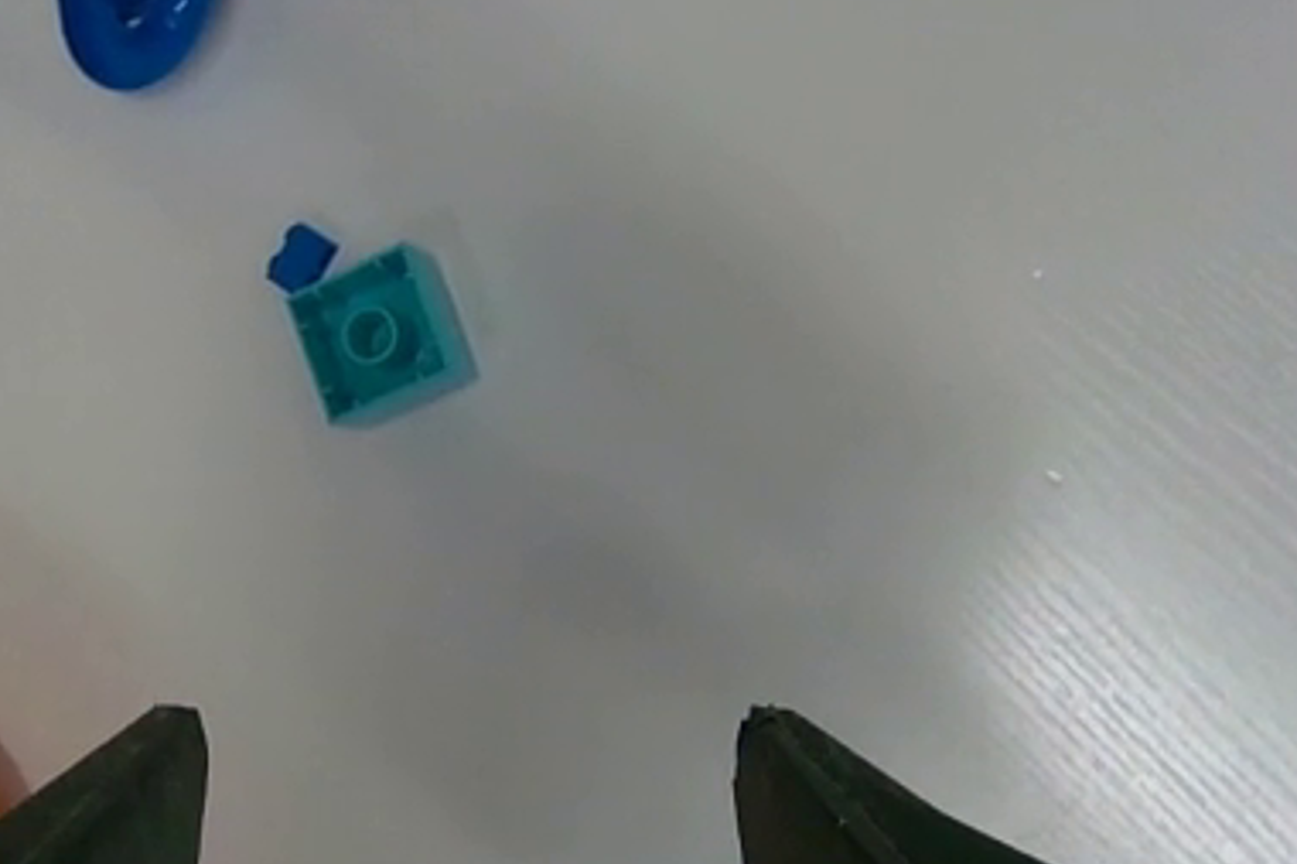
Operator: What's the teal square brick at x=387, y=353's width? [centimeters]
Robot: Close to 3.6 cm.
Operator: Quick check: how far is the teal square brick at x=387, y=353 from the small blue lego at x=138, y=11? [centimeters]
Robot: approx 11.4 cm
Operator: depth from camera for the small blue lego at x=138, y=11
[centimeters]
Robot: Its depth is about 33.0 cm.
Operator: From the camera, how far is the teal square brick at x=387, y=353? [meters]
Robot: Maybe 0.299 m.
